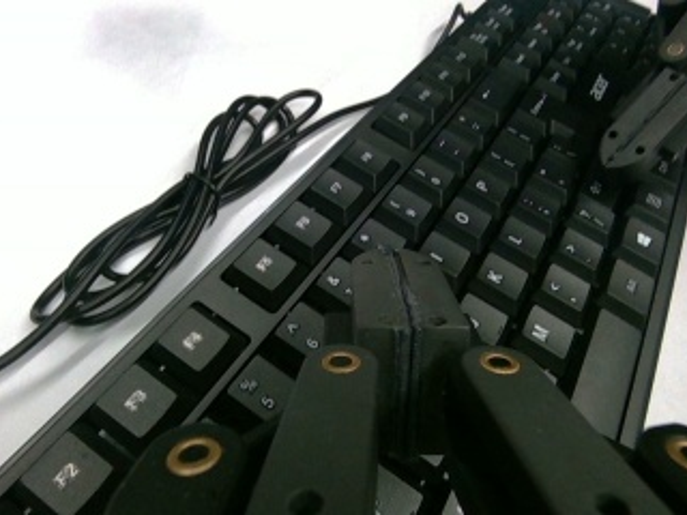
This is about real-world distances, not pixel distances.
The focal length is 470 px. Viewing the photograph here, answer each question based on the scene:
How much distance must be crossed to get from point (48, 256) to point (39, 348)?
0.108 ft

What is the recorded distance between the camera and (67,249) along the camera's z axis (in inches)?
6.09

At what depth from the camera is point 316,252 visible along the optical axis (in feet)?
0.47

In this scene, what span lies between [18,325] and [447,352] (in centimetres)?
12.8

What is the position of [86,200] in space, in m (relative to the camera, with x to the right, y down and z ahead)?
(-0.092, -0.020, 0.167)

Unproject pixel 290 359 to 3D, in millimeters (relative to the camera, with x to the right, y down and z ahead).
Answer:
(-14, 27, 124)

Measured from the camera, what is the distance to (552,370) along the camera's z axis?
0.431 ft

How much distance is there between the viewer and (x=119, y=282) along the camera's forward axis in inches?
5.46

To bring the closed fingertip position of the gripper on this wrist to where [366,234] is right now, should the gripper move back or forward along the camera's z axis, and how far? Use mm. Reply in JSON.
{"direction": "forward", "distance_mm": 34}

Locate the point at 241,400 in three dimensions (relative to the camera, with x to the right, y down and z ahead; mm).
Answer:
(-25, 35, 113)

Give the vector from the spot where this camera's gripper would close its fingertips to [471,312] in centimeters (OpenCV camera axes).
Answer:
(2.7, 0.9, 2.4)

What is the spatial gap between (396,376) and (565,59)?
0.21 m

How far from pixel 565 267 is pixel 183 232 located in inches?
5.00

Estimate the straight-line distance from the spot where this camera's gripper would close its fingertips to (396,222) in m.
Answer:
0.04

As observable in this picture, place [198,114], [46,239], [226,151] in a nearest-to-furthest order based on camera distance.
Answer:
[46,239] < [226,151] < [198,114]

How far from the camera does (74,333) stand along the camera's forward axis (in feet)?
0.46

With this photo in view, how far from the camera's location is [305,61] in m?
0.23

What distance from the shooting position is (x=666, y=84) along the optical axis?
15.8 centimetres

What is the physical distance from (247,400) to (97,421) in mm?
34

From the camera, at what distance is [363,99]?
0.22 metres

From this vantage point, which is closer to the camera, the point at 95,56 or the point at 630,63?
the point at 95,56

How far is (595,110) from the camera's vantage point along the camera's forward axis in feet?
0.70

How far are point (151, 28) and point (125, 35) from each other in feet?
0.04

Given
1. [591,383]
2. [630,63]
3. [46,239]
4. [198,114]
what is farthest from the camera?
[630,63]

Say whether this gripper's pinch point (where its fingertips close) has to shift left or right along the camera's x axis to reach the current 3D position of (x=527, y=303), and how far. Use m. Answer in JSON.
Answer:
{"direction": "right", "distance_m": 0.047}

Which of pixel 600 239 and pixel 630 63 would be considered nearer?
pixel 600 239

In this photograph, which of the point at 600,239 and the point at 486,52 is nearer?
the point at 600,239
